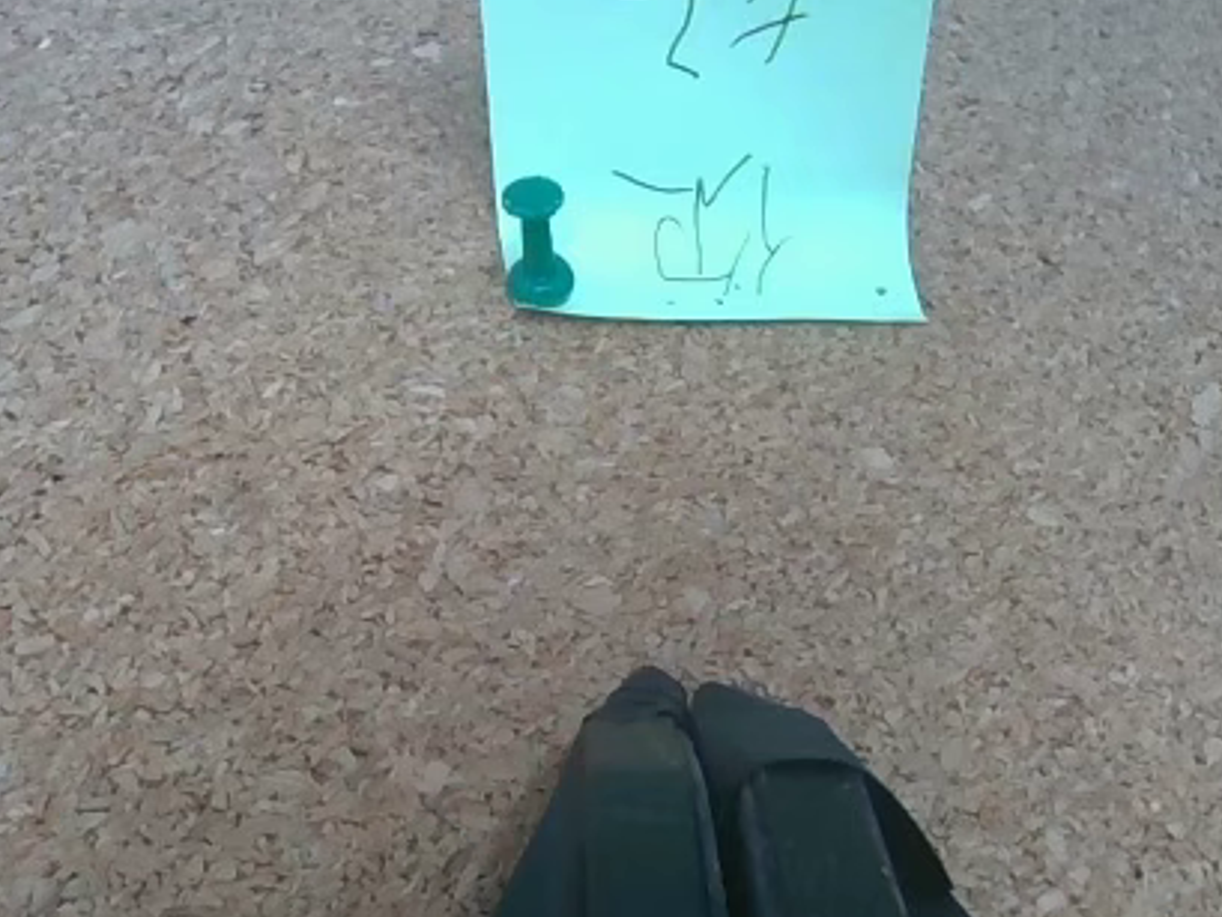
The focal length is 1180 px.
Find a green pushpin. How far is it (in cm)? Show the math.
Pixel: (542, 276)
Endpoints: (533, 176), (542, 305)
Apparent size = √((542 - 533)² + (305 - 176)²) = 129 px
Real size ≈ 1.4 cm
Distance = focal length × real size / apparent size = 1180 × 1.4 / 129 = 12.8 cm
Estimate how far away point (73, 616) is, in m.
0.105
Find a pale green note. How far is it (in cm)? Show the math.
Pixel: (709, 67)
Endpoints: (491, 113), (915, 113)
Apparent size = 915 - 491 = 424 px
Real size ≈ 5.2 cm
Distance = focal length × real size / apparent size = 1180 × 5.2 / 424 = 14.5 cm
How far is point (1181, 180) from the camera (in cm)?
17.0
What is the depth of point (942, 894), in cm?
7.3
